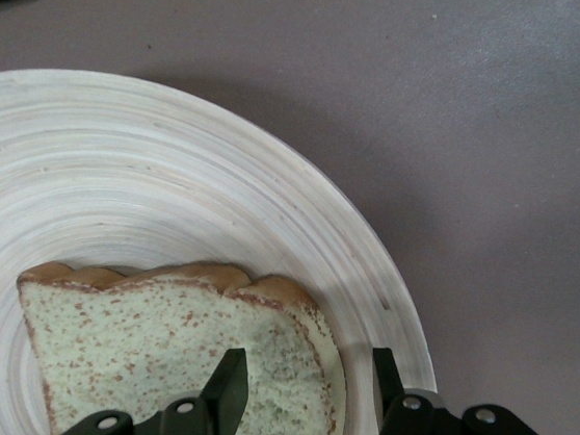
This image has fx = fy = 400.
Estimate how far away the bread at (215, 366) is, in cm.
18.5
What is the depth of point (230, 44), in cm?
18.6
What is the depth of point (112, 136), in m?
0.163
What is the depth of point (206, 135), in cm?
15.5
